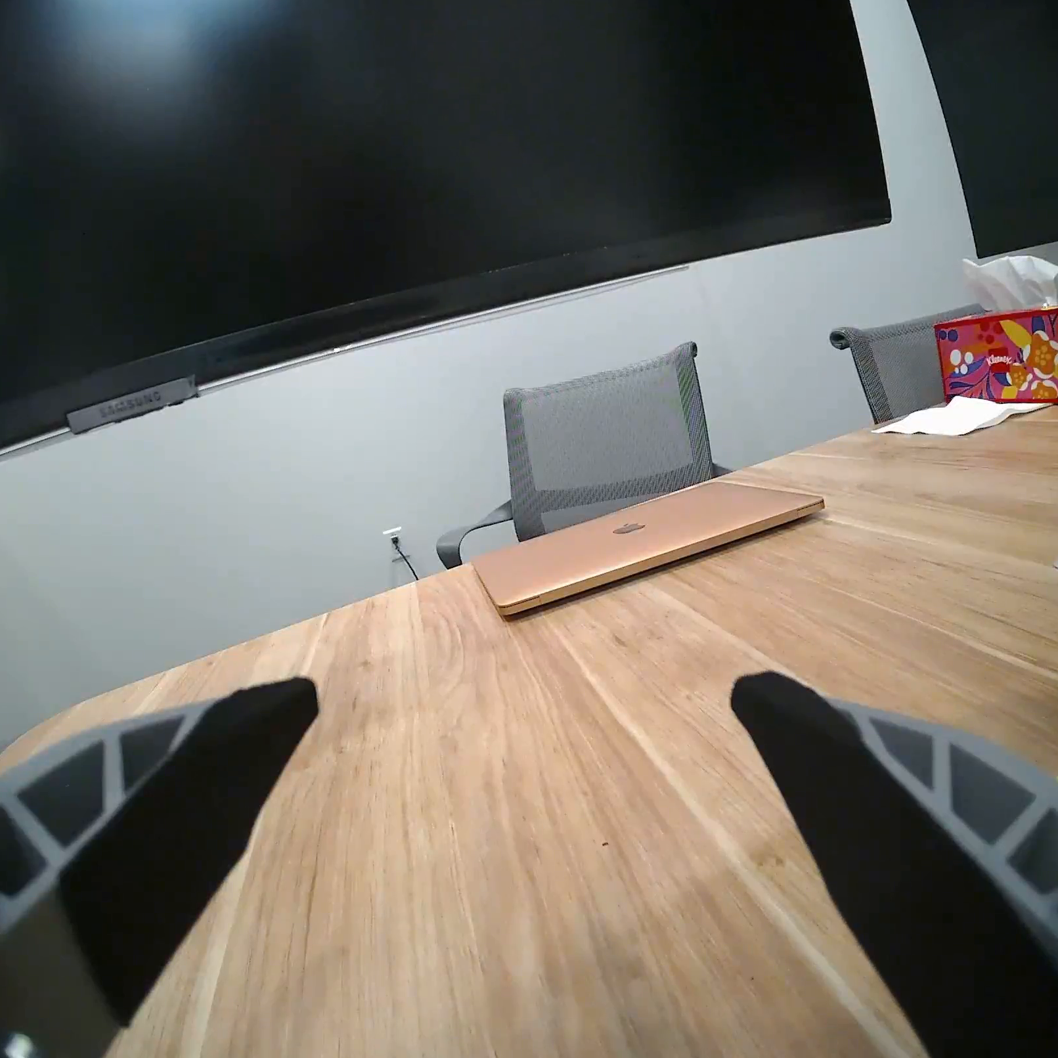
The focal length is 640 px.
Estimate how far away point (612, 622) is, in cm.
45.5
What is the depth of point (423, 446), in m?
2.470
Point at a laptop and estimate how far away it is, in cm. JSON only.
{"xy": [622, 557], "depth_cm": 54.7}
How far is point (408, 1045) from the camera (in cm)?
17.4
